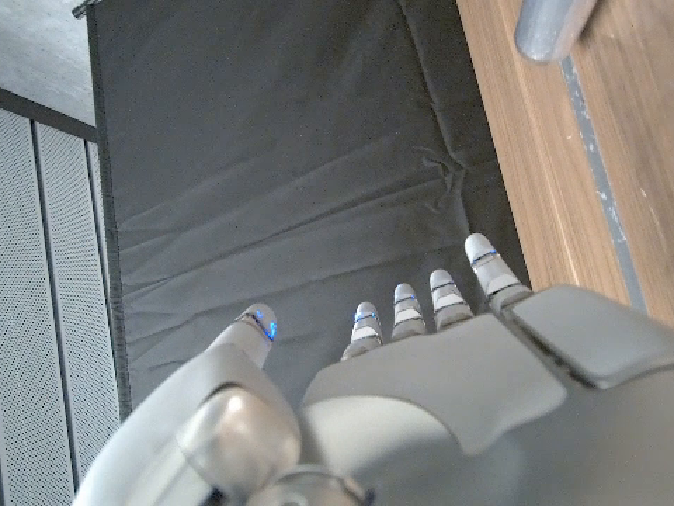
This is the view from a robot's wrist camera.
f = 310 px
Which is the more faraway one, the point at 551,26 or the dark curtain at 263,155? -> the dark curtain
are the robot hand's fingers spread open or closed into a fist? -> open, not in a fist
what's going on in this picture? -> a grey robot hand with its fingers extended is in front of a dark, creased cloth, with a wood-look surface on the right and grey perforated panels on the left.
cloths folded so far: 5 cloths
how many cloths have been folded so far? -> 5 cloths have been folded so far.
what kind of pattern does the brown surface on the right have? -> wood grain
